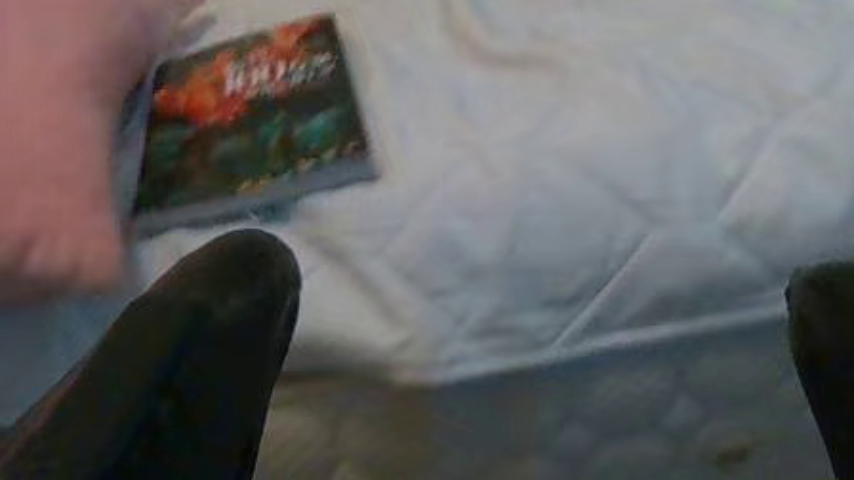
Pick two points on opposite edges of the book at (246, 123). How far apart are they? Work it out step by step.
Actual span ≈ 13.6 cm
Edges: (143, 153), (354, 93)
Span in pixels = √((354 - 143)² + (153 - 93)²) = 219 px
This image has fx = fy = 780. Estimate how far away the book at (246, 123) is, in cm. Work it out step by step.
Distance = focal length · actual span / span in pixels = 780 · 13.6 / 219 = 48.4 cm
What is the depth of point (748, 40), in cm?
51.2
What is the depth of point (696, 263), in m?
0.425
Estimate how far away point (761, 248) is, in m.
0.425
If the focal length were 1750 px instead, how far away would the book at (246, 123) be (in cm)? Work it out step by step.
Distance = focal length · actual span / span in pixels = 1750 · 13.6 / 219 = 108.7 cm
